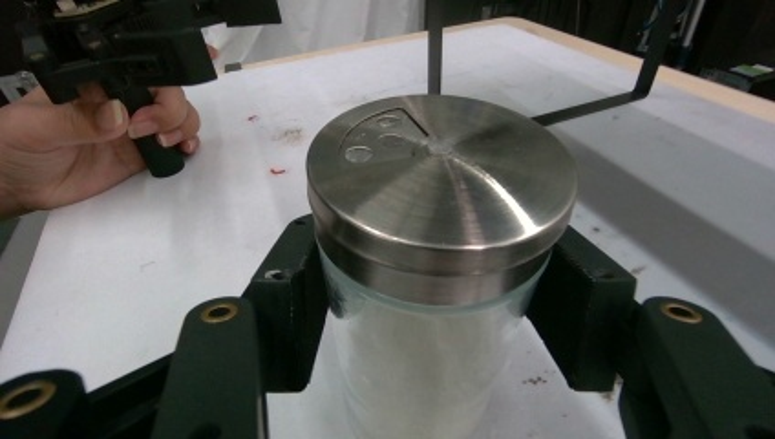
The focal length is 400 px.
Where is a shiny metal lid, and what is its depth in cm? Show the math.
Pixel: (443, 176)
Endpoints: (309, 200), (573, 200)
Size in pixels = 573 - 309 = 264 px
Physical size ~ 3.6 cm
Distance = focal length * physical size / size in pixels = 400 * 3.6 / 264 = 5.5 cm
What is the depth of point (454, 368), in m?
0.067
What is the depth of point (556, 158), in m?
0.061
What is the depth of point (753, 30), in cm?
172.0
